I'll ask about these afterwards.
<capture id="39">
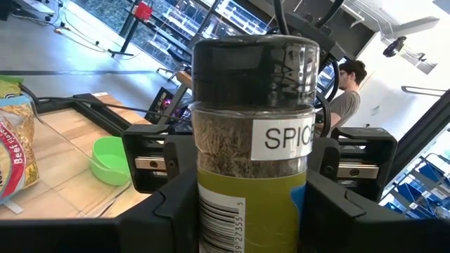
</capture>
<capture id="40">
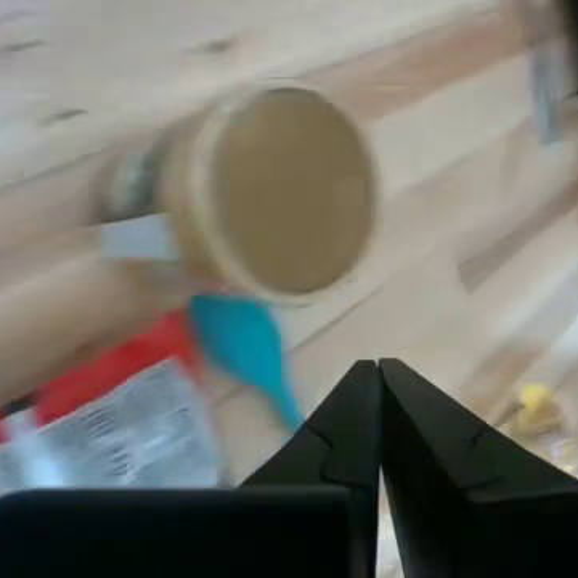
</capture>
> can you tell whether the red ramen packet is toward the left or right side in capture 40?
left
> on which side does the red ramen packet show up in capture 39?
left
